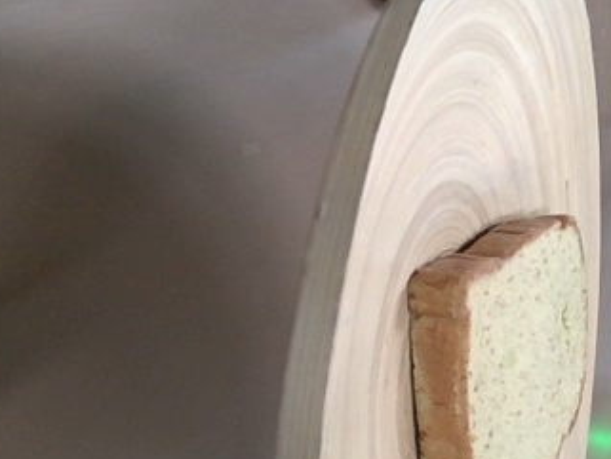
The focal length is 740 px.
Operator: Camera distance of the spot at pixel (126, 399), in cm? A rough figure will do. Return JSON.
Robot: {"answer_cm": 31}
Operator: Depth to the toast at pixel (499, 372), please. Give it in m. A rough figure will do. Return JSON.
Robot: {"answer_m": 0.24}
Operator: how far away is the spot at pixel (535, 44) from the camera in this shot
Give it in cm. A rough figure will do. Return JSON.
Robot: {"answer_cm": 27}
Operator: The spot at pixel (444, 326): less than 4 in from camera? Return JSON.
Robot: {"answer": false}
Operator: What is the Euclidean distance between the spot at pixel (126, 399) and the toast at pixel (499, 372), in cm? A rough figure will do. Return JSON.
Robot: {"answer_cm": 16}
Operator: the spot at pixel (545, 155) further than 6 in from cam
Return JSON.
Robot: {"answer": true}
